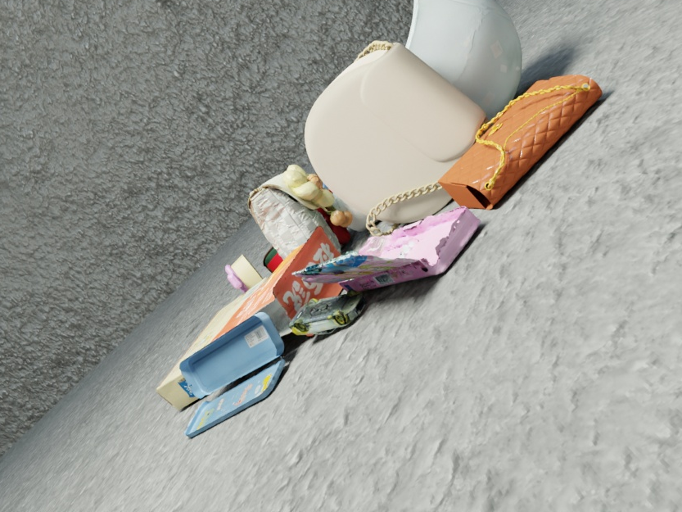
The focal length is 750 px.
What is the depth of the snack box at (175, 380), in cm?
121.5
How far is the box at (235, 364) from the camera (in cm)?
98.5
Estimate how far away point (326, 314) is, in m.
0.882
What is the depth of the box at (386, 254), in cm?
85.0
